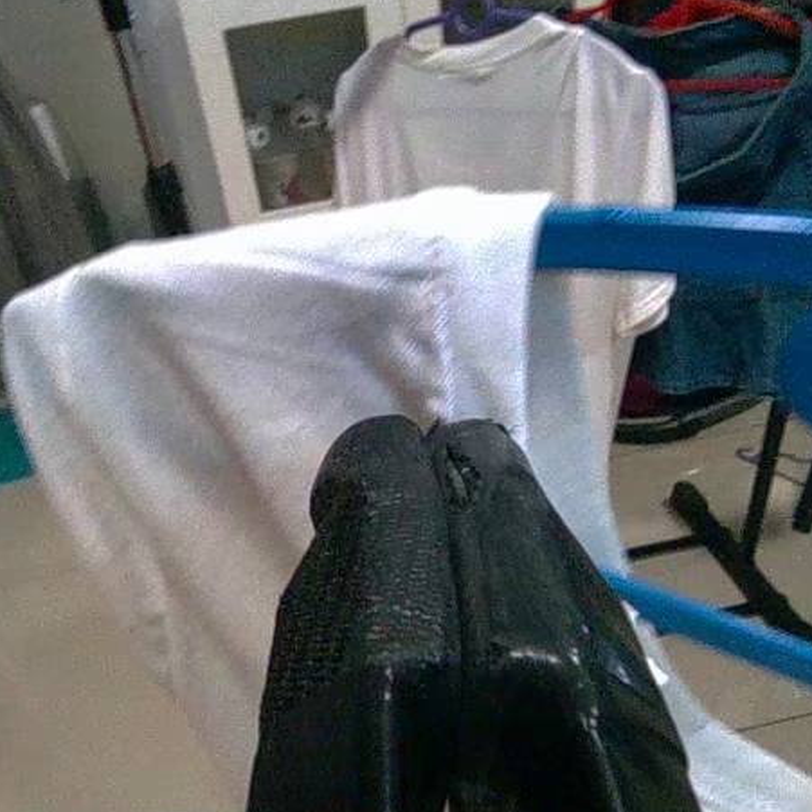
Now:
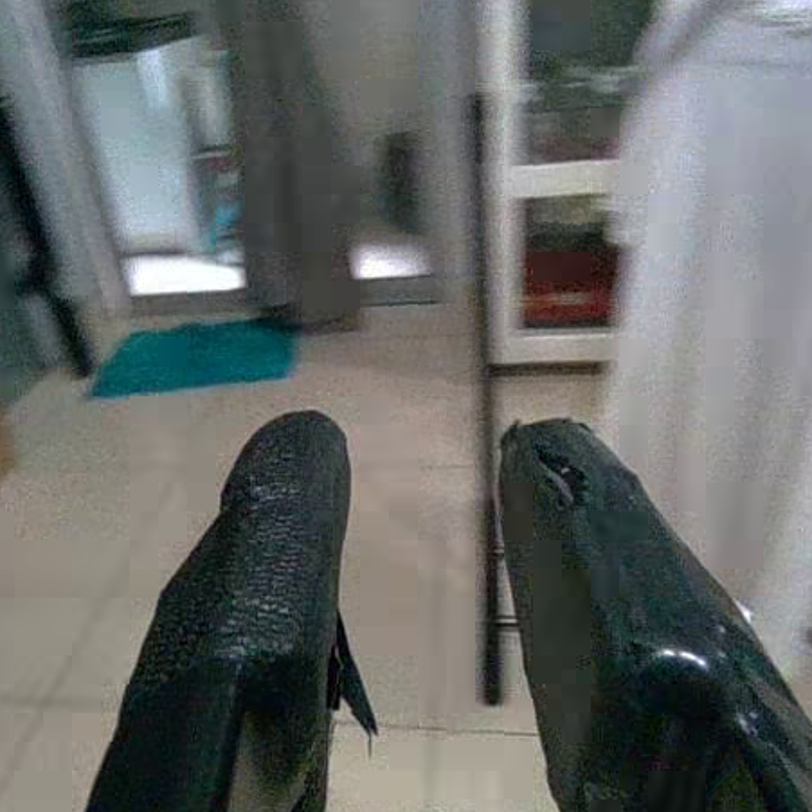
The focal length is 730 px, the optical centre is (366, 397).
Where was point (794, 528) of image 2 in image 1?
hidden
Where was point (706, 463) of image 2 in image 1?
hidden
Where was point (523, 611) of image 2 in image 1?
on the gripper
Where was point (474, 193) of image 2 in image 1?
hidden
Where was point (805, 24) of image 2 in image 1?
[467, 70]
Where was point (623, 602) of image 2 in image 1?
on the gripper
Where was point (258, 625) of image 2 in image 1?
on the gripper
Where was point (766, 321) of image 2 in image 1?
hidden
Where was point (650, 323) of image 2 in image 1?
hidden
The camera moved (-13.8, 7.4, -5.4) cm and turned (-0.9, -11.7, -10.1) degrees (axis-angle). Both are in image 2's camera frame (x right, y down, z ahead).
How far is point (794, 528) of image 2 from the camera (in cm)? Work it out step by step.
Same point in image 1: hidden, so can't triangulate
Depth ≈ 83.8 cm
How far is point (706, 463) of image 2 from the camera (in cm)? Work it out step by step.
Same point in image 1: hidden, so can't triangulate
Depth ≈ 96.2 cm
